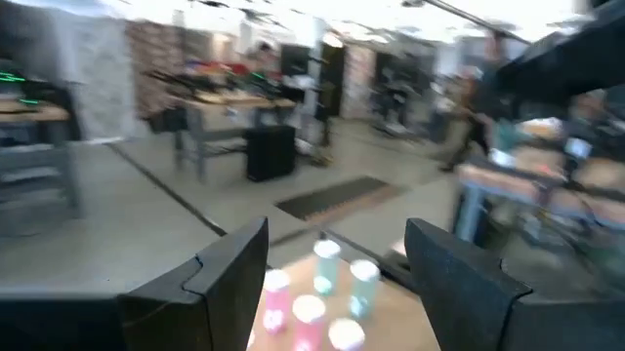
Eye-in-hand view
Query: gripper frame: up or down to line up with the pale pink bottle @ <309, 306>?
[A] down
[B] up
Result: [A]
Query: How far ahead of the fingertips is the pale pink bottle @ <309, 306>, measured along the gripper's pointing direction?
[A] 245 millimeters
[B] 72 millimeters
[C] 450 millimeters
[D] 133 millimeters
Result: [D]
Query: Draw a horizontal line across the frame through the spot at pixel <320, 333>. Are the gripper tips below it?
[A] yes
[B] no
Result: [B]
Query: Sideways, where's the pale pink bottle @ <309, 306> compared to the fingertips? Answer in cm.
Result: left 1.6 centimeters
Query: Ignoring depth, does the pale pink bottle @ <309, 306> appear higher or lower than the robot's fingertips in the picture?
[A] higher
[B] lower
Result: [B]
